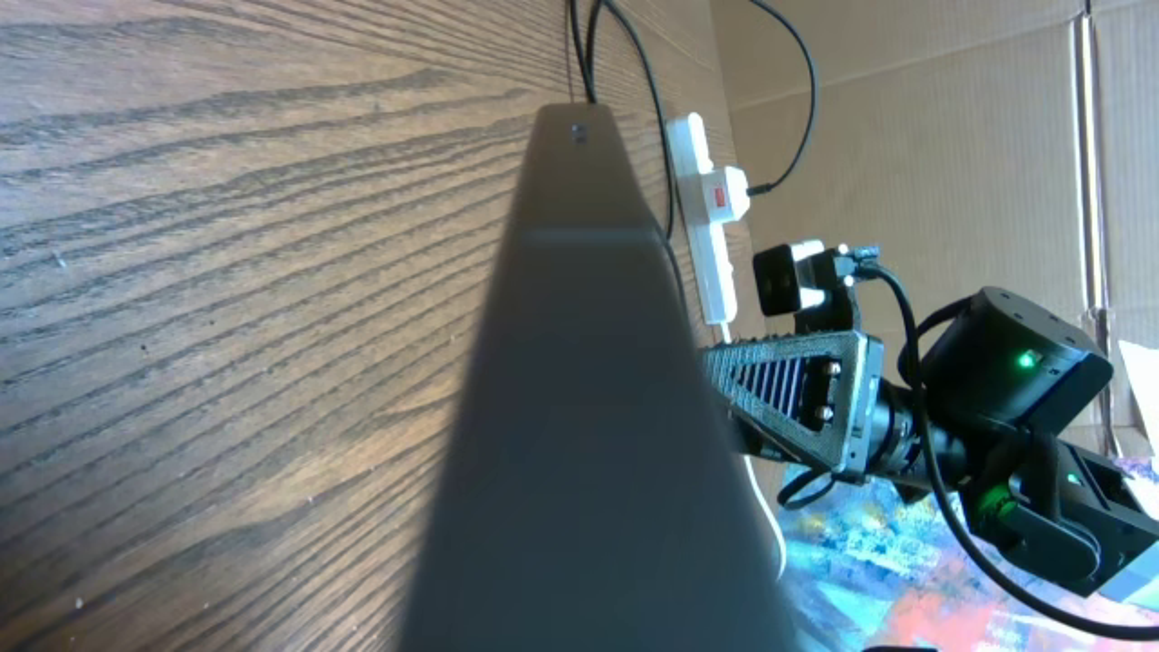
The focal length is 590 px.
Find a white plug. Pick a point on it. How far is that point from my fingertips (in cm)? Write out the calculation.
Where the fingertips would meet: at (575, 535), depth ~ 9.5 cm
White plug: at (714, 198), depth ~ 54.6 cm
Ahead = object depth - fingertip depth = 54.6 - 9.5 = 45.1 cm
Right of the fingertips ~ 12.5 cm
Down from the fingertips ~ -15.3 cm
Distance = sqrt(ahead**2 + right**2 + down**2) = sqrt(45.1**2 + 12.5**2 + (-15.3)**2) = 49.2 cm
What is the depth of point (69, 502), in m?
0.12
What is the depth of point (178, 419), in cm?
13.6
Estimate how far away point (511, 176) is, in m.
0.29
